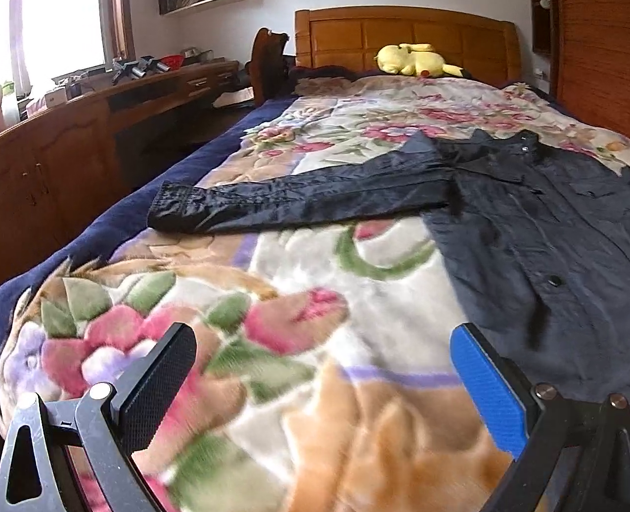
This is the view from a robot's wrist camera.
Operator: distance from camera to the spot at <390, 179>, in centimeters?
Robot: Around 41.2 centimeters
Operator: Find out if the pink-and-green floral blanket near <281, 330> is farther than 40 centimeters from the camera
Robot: Nope
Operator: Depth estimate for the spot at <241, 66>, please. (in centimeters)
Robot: Around 170.6 centimeters
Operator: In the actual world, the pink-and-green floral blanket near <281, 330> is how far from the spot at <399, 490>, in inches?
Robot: Around 5.5 inches
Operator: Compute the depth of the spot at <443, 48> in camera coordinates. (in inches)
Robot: Around 54.4 inches
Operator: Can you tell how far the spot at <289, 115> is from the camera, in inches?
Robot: Around 35.3 inches
